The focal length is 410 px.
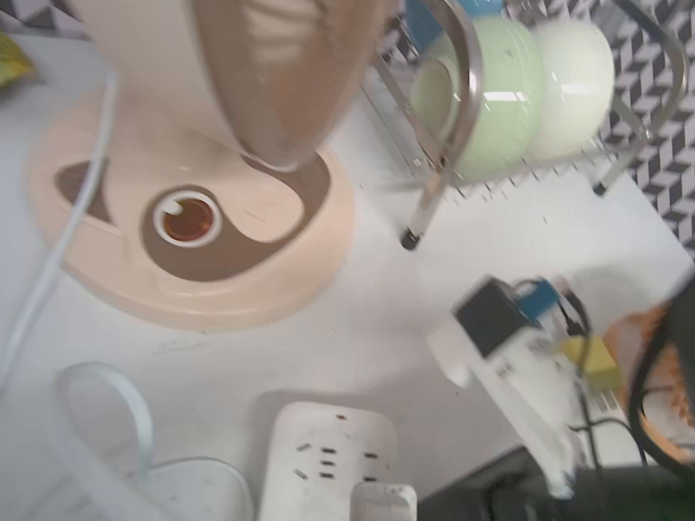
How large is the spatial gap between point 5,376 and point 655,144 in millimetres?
785

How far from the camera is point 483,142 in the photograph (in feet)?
1.055

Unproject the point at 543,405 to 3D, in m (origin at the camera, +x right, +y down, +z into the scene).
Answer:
(0.083, 0.058, 0.171)

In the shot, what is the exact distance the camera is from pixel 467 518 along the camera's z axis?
0.156 meters

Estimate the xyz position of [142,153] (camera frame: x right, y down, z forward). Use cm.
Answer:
(-14.3, -6.9, 29.5)

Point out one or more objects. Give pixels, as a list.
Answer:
- white plug (383, 504)

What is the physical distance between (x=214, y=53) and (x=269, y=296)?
18.9 centimetres

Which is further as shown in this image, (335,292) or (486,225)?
(486,225)

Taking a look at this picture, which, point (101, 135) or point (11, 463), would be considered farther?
point (101, 135)

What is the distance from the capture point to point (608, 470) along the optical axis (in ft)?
0.518

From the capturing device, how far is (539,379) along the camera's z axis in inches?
6.90

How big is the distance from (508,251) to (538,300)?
244 mm

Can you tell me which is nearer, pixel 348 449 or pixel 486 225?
pixel 348 449

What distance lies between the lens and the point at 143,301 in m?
0.258

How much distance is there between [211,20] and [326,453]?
0.687ft

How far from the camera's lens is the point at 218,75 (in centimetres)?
12.0

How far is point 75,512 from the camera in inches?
7.98

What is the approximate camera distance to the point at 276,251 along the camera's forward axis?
0.967ft
